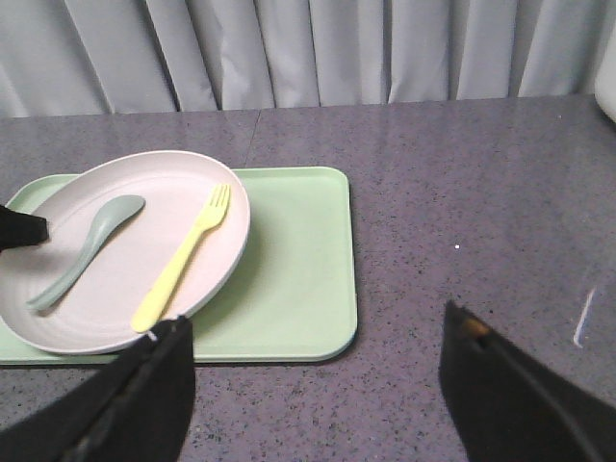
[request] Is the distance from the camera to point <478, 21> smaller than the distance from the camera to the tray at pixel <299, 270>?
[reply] no
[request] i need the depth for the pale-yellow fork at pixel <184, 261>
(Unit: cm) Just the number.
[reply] 44.2
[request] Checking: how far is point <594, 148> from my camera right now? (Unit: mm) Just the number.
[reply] 571
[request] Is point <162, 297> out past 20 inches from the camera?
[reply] no
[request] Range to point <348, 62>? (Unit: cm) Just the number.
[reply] 68.8
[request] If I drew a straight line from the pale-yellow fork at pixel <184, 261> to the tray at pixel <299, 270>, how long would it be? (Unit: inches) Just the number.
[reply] 4.3
